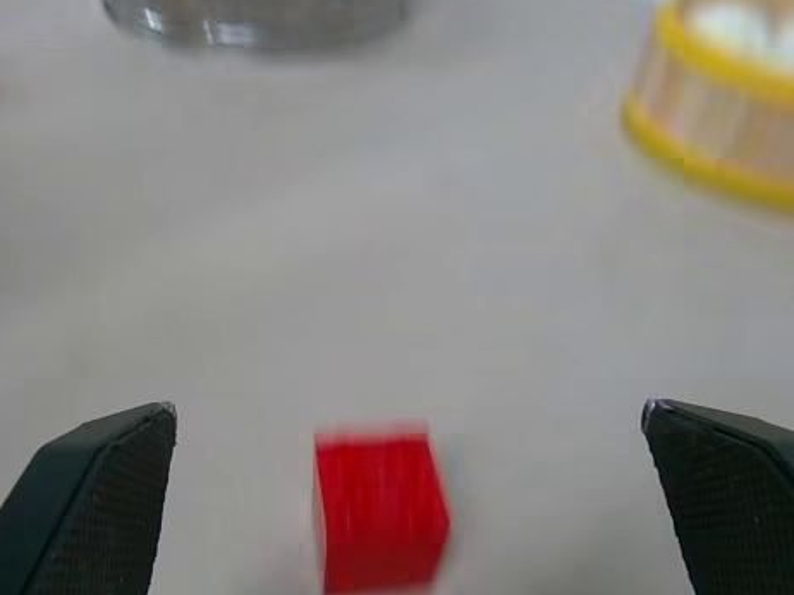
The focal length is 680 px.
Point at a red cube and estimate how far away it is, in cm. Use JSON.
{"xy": [382, 509], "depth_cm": 15.7}
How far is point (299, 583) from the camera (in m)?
0.173
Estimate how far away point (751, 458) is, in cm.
7.6
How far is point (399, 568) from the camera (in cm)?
16.3
